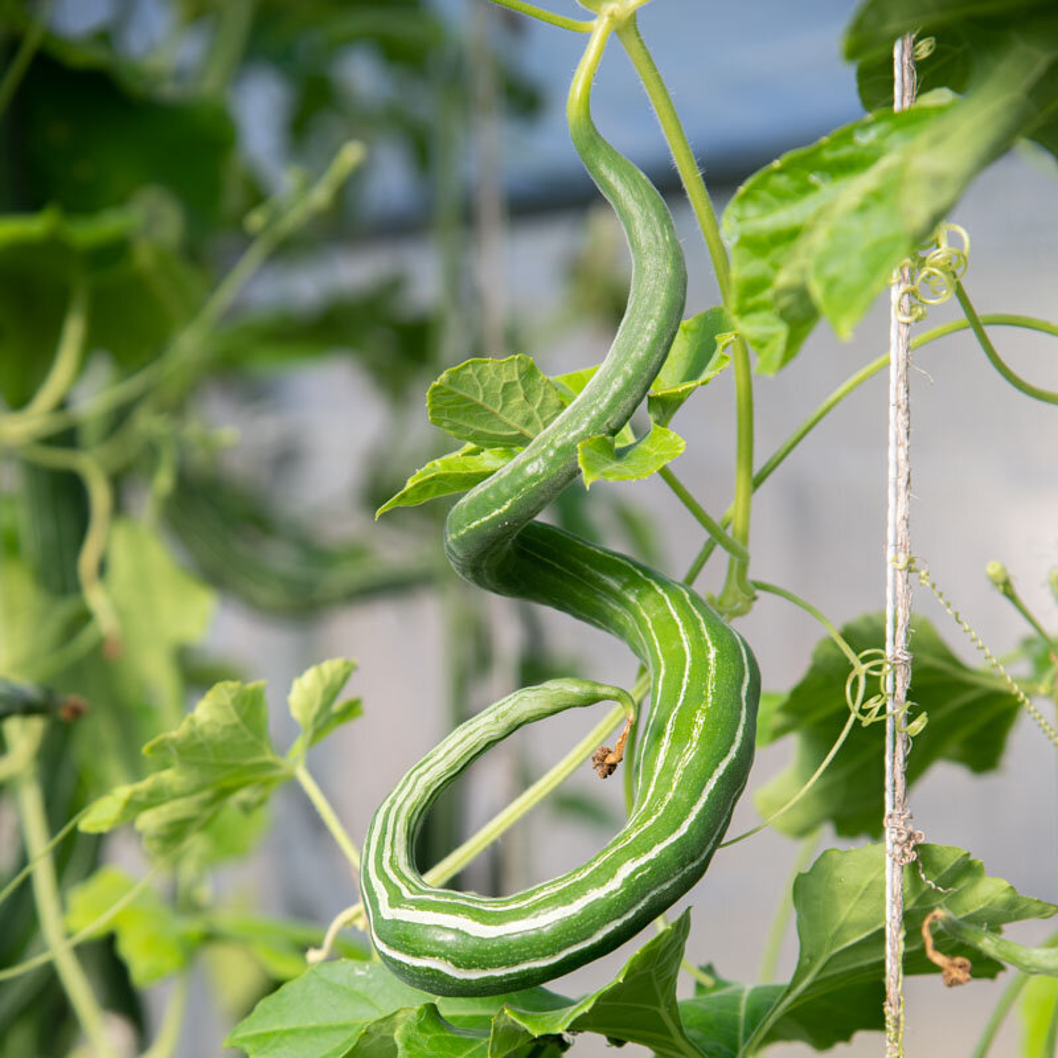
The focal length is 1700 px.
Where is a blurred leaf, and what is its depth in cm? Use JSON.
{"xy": [795, 221], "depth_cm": 55.6}
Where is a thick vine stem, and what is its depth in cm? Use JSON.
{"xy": [722, 270], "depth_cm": 61.8}
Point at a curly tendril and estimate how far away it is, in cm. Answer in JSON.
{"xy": [935, 271], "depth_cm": 64.7}
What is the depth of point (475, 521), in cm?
58.1
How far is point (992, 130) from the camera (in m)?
0.522
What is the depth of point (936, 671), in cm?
77.8
